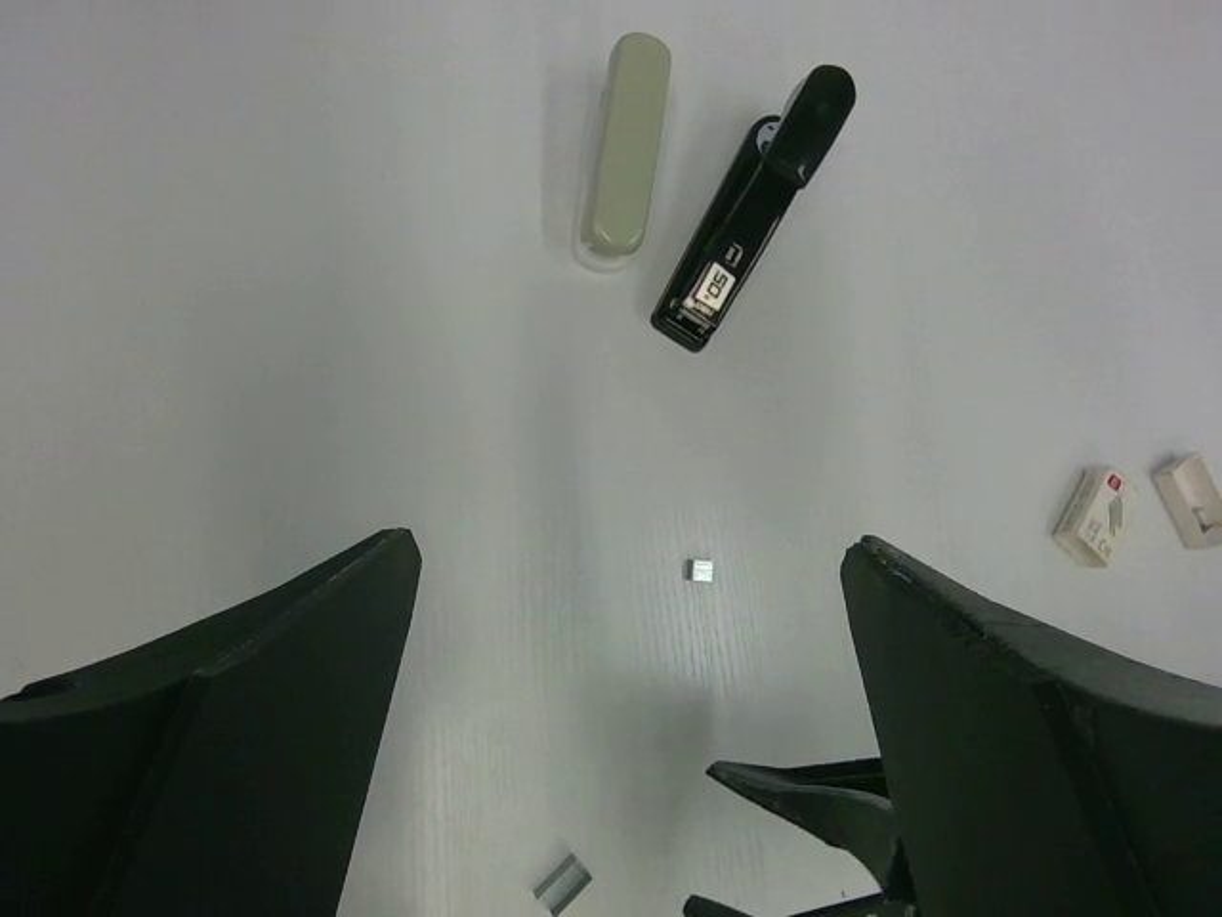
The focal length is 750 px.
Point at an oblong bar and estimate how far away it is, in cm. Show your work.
Pixel: (625, 151)
Edges: (599, 141), (659, 152)
Apparent size = √((659 - 599)² + (152 - 141)²) = 61 px
Physical size ≈ 2.8 cm
Depth = focal length · physical size / apparent size = 750 · 2.8 / 61 = 34.4 cm
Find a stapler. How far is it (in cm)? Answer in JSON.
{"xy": [749, 218], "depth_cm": 35.8}
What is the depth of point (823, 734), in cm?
38.3
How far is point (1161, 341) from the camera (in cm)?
49.2
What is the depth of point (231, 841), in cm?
8.3
